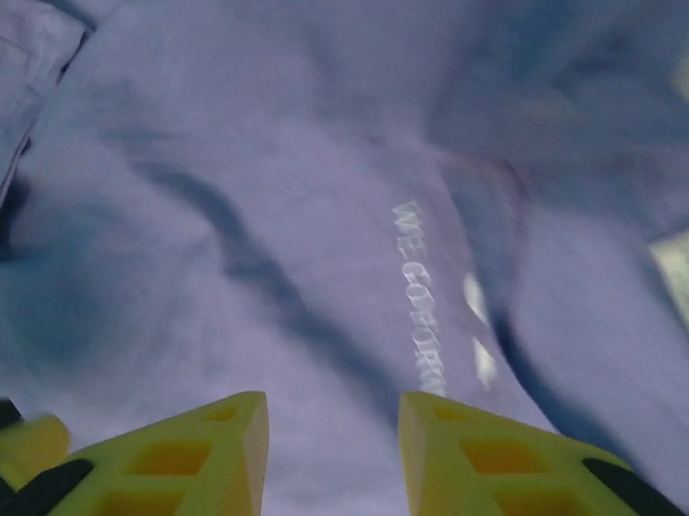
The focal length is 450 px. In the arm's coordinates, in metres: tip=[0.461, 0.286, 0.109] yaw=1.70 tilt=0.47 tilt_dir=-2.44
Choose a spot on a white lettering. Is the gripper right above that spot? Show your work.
White lettering: pixel (421, 311)
Going straight down, the gripper lands at: (393, 316)
Gap right in the image ~ 0.011 m
Gap up in the image ~ 0.003 m
Image right, in the arm's axes = (cos(yaw), sin(yaw)) = (cos(1.70), sin(1.70)) = (-0.129, 0.992)
Image up, in the arm's axes = (-sin(yaw), cos(yaw)) = (-0.992, -0.129)
Move = gap right * image right + gap up * image up = 0.011 * (-0.129, 0.992) + 0.003 * (-0.992, -0.129) = (-0.004, 0.011) m
New position = tip + move = (0.461, 0.286) + (-0.004, 0.011) = (0.457, 0.297) m
Distance to move = sqrt((-0.004)**2 + 0.011**2) = 0.012 m
Lined up (within 0.02 m)? 0.012 < 0.02, so yes
